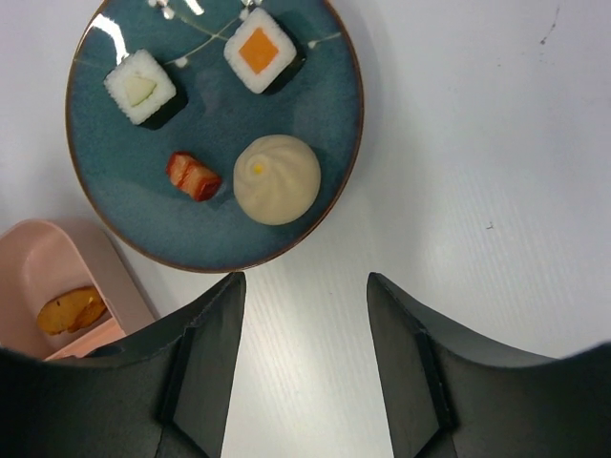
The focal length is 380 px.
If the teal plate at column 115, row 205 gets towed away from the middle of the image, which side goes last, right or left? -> Right
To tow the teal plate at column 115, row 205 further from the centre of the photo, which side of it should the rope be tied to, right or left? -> Left
